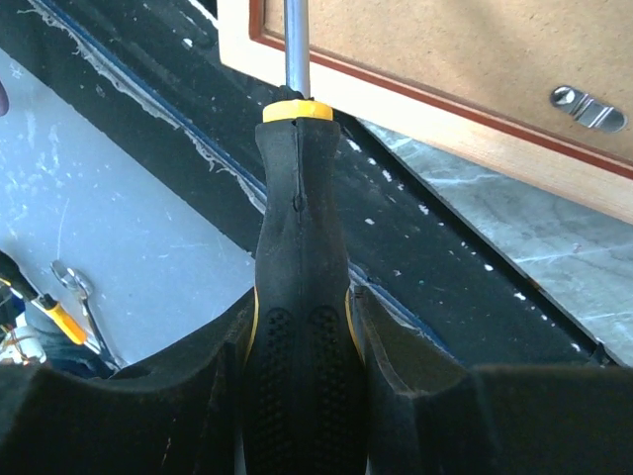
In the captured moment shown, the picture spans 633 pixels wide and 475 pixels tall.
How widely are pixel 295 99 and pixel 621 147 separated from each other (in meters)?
0.112

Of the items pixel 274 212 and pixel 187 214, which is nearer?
pixel 274 212

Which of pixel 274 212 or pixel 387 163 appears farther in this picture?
pixel 387 163

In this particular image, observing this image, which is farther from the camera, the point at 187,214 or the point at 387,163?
the point at 187,214

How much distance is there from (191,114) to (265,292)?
0.154 meters

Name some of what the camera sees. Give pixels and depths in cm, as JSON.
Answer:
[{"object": "screwdriver", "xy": [303, 298], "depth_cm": 9.8}]

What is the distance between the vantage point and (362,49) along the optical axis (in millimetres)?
161

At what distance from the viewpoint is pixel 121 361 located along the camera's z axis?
0.571 meters

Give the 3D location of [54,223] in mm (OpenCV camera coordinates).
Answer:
(-233, -13, 388)

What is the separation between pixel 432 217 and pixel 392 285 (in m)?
0.054

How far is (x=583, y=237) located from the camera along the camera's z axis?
0.542ft

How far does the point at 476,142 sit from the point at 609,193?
0.048m

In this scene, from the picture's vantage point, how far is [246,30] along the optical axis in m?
0.171

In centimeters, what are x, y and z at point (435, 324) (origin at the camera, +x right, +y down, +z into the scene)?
(6.6, 4.8, 23.5)

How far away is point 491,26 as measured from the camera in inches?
5.34

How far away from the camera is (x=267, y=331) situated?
96mm

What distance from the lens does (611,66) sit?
0.416 feet

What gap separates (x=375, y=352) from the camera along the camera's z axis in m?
0.082
